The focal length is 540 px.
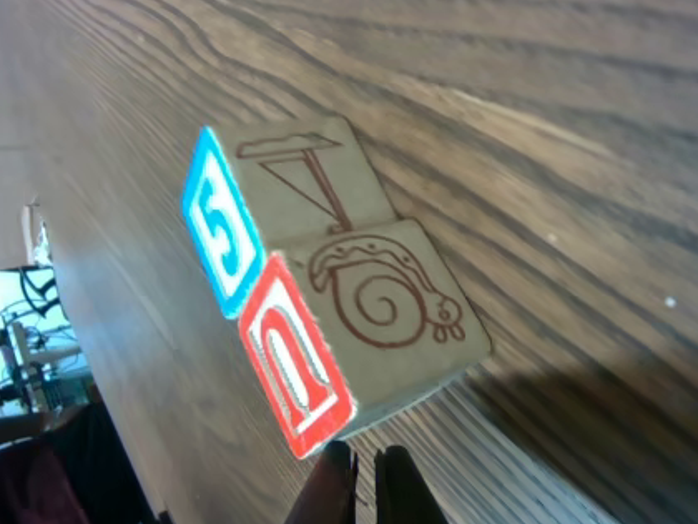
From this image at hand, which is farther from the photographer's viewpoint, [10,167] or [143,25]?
[10,167]

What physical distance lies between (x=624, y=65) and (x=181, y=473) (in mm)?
338

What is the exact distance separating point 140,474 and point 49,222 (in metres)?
0.305

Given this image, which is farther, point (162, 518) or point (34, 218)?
point (34, 218)

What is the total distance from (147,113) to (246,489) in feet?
0.541

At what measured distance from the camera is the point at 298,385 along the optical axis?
3.66 inches

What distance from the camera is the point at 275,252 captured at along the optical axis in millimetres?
90

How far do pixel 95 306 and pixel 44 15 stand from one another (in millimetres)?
223

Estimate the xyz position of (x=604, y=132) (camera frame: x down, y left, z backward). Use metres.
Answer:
(-0.017, -0.034, -0.070)

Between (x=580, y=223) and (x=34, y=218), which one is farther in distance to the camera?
(x=34, y=218)

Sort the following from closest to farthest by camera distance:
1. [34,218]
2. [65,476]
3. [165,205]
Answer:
[165,205], [34,218], [65,476]

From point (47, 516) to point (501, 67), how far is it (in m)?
1.269

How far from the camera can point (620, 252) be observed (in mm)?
71

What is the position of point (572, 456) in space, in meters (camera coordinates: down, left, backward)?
(0.032, -0.037, -0.085)

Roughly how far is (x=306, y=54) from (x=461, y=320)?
0.071 m

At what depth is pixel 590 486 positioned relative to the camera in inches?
3.28

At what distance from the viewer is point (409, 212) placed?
0.106 meters

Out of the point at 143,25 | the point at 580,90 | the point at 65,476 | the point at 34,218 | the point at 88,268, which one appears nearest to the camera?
the point at 580,90

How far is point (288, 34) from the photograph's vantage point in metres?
0.129

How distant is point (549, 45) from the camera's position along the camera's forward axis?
0.243 ft

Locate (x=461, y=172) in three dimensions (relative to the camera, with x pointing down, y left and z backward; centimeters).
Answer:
(-1.5, -2.0, -9.2)

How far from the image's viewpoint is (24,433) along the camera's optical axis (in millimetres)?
1546

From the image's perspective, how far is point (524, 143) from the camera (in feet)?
0.265
